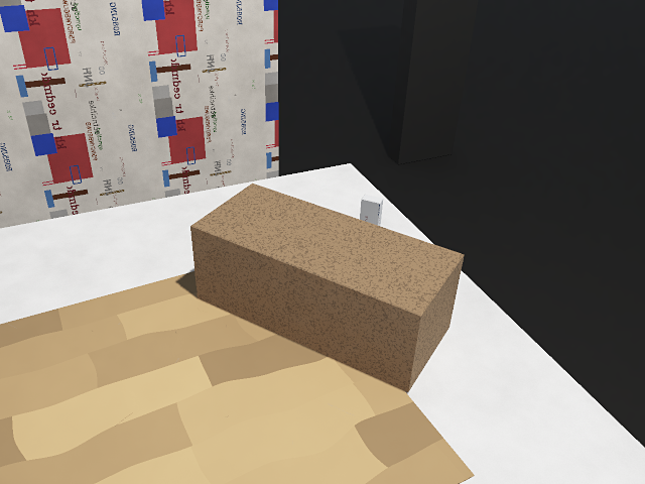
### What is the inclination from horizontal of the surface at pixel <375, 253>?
0 deg

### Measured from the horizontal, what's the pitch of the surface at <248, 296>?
90 deg

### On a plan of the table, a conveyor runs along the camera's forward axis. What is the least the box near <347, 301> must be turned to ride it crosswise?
30 deg

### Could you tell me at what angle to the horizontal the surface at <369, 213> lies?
90 deg

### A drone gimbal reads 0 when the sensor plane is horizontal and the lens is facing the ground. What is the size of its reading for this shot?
55 deg

